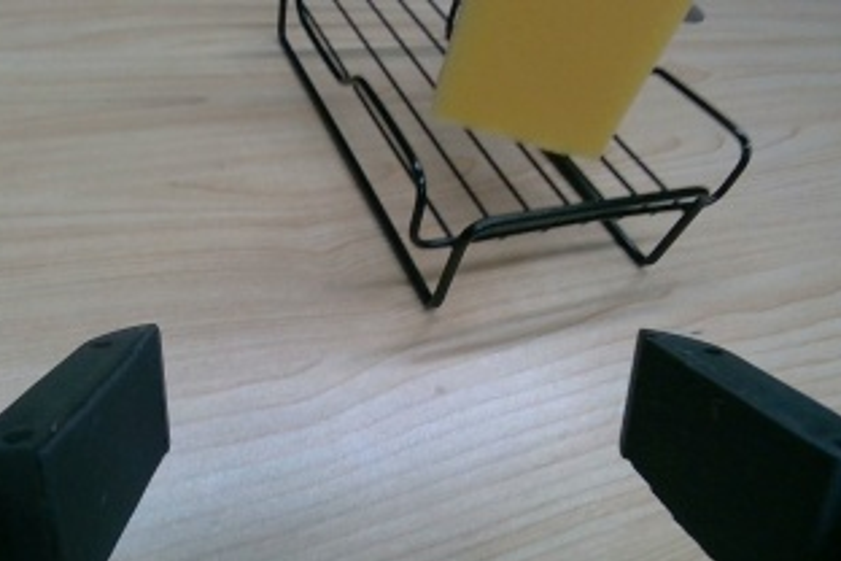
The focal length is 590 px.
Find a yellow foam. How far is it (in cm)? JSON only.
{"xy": [548, 63], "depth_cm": 20.5}
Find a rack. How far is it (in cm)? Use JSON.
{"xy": [481, 187], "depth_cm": 26.9}
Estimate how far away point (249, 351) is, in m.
0.196
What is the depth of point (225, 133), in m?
0.263
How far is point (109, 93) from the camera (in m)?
0.266
